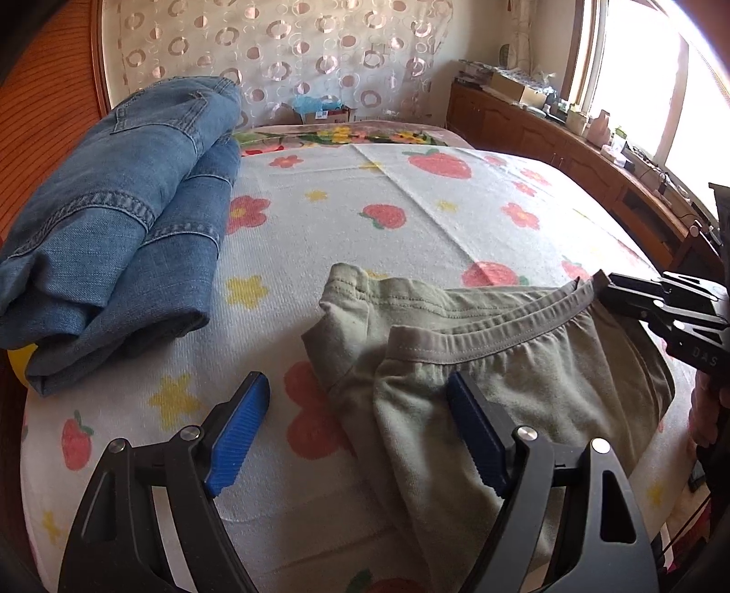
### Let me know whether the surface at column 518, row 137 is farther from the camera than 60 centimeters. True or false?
true

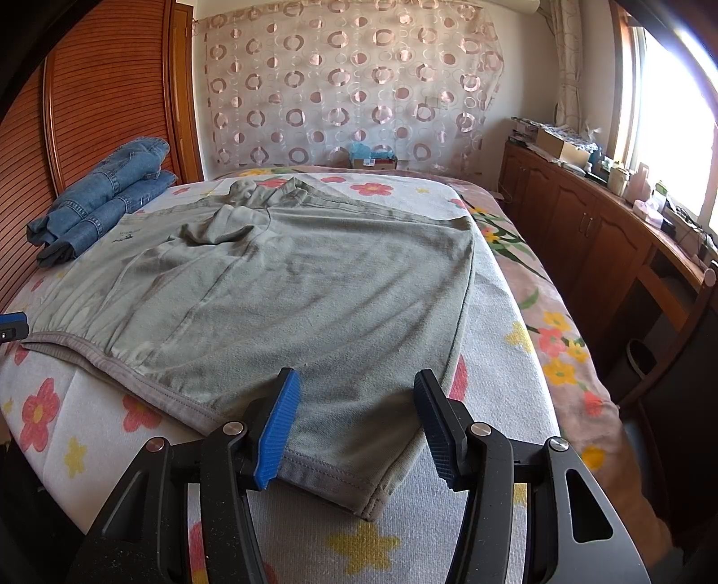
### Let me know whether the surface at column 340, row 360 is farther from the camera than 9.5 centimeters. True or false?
true

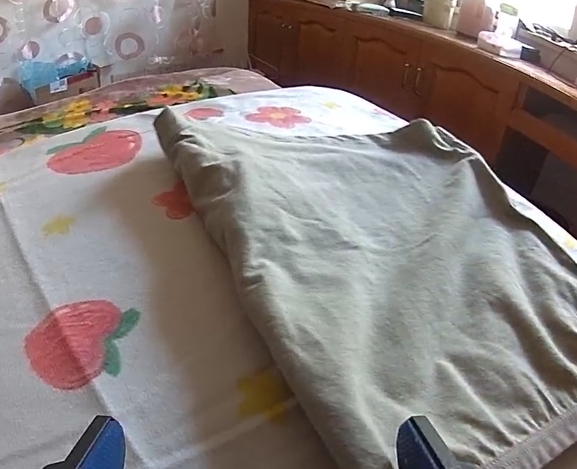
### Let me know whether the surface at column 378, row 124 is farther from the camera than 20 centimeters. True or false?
true

